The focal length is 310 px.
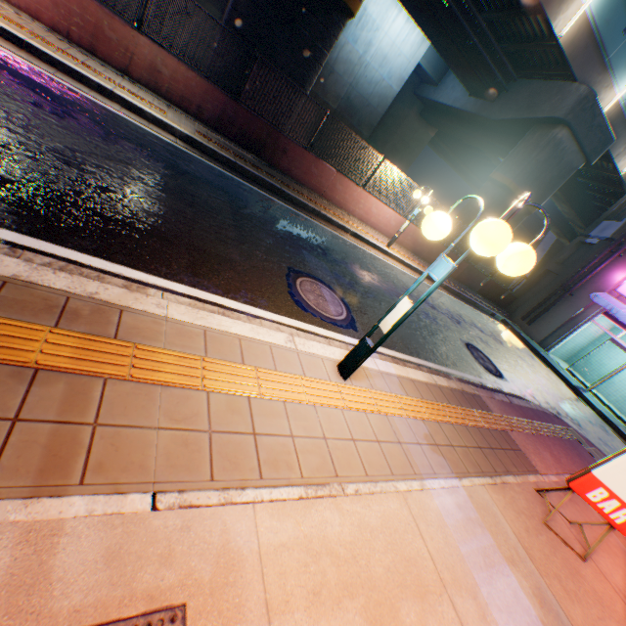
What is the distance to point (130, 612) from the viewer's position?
1.33m

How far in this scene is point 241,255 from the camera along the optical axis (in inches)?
190

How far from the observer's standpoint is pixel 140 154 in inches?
215

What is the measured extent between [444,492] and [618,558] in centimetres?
339

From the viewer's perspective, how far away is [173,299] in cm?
321

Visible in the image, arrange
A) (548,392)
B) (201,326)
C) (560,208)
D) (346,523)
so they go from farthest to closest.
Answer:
(560,208) → (548,392) → (201,326) → (346,523)

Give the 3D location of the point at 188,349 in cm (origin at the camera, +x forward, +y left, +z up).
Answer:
(257, 102, -30)

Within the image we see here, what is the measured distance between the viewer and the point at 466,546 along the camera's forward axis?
9.05ft

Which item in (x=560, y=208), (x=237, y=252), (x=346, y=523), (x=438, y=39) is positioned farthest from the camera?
(x=560, y=208)

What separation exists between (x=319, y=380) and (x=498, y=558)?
2299mm

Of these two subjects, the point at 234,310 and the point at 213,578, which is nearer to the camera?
the point at 213,578

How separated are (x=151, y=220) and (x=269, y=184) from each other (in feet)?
16.8

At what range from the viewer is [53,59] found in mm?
5914

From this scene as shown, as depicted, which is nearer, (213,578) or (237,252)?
(213,578)

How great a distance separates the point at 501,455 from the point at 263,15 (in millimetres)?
12179

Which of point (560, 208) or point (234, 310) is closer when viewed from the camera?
point (234, 310)

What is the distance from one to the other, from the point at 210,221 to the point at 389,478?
175 inches

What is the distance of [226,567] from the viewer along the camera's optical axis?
5.39 feet

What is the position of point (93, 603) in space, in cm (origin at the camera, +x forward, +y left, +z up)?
(129, 91, -120)

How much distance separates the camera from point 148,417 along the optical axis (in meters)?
1.98

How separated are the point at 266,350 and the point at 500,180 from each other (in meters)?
17.5

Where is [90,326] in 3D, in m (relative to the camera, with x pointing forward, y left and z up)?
(2.21, 1.57, -0.09)

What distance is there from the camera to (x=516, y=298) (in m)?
20.1
